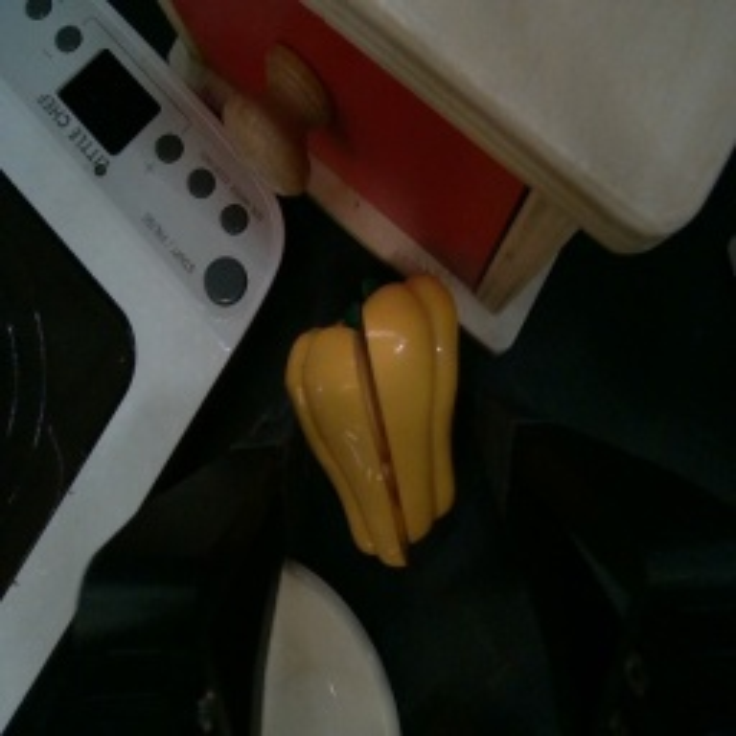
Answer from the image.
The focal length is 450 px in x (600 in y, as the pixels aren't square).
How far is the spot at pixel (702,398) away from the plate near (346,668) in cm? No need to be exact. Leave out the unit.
14
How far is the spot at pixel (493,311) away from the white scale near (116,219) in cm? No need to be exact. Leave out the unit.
12
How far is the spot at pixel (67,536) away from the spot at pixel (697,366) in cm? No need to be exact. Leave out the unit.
21
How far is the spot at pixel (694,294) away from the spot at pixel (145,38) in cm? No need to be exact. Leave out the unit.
21
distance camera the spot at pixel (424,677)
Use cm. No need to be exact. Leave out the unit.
15
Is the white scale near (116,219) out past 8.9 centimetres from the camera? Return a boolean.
True
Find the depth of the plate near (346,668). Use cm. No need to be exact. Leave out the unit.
14
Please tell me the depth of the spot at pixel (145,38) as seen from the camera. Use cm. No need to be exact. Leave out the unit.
17
